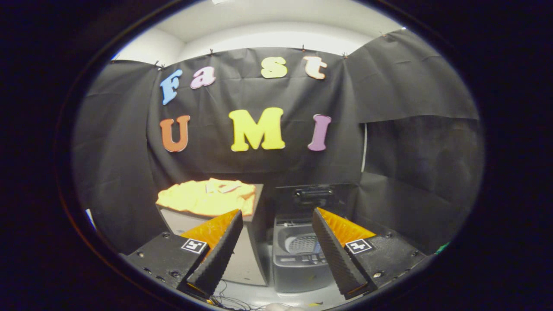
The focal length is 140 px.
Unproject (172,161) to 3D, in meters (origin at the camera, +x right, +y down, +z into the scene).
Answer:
(-0.946, 0.043, 0.940)

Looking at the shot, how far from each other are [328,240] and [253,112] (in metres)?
0.94

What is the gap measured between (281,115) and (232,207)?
742 mm

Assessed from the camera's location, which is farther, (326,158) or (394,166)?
(326,158)

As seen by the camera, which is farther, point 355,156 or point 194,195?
point 355,156

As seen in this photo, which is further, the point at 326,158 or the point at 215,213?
the point at 326,158

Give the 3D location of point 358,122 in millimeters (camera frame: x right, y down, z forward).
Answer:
(605, -305, 929)

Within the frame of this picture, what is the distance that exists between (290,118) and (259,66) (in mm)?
538

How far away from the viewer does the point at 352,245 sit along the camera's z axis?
0.06 meters

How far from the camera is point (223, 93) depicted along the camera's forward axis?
2.809ft

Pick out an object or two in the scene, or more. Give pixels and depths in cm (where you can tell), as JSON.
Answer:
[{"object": "yellow garment", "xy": [207, 198], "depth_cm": 37.7}, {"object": "drum", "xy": [302, 244]}, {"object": "grey box", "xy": [248, 263]}, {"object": "small grey top-loading washing machine", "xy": [298, 268]}]

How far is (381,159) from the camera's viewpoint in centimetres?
76.4

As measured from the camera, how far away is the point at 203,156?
95.4 cm

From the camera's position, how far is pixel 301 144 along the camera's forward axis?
95.9 cm

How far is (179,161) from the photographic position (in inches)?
37.37

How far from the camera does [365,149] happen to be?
37.10 inches

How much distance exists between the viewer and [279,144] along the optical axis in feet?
3.10

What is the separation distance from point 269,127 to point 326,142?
42.5cm
